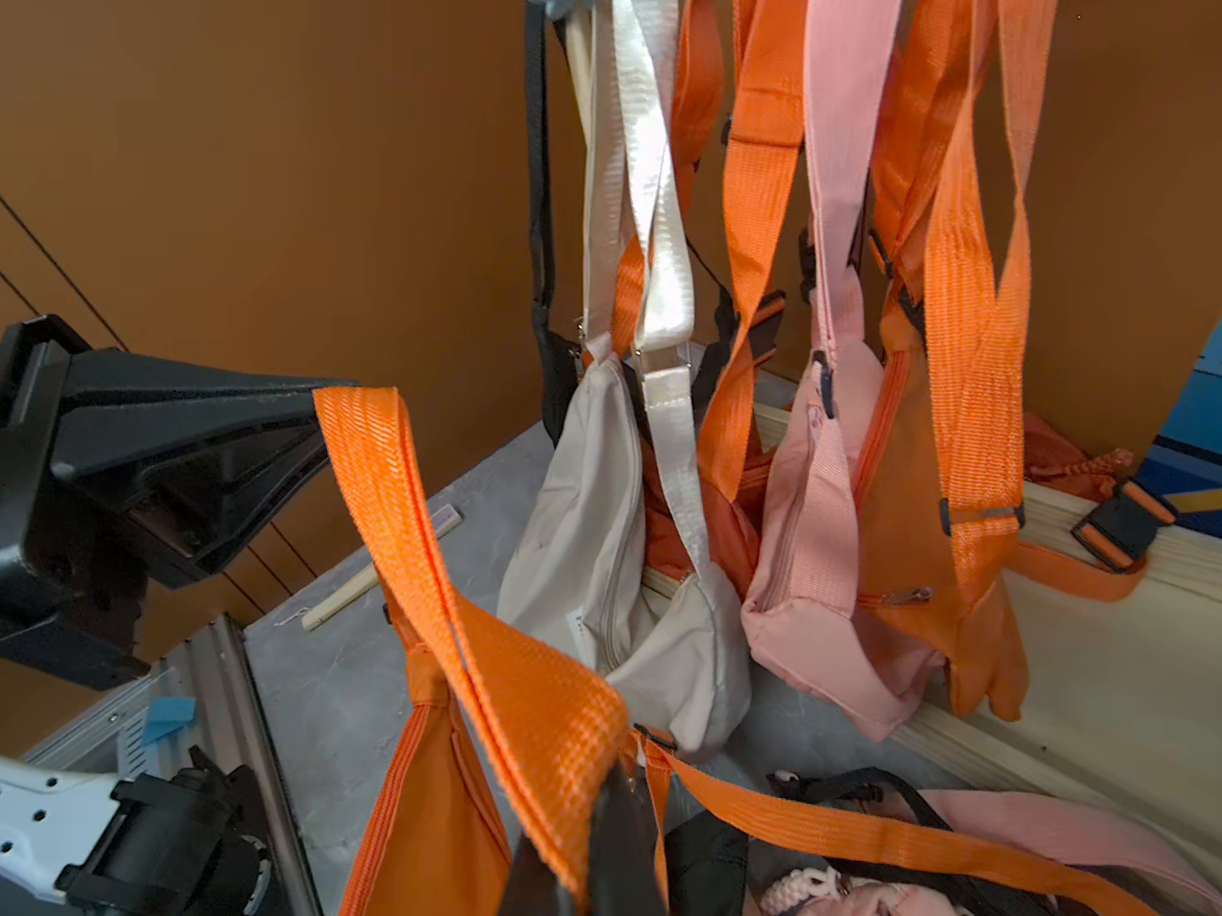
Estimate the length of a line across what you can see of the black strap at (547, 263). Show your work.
Actual span ≈ 31.4 cm
Endpoints: (524, 15), (563, 424)
Span in the image = √((563 - 524)² + (424 - 15)²) = 411 px
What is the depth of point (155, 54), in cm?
46.6
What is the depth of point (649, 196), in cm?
33.9
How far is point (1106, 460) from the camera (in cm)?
48.0
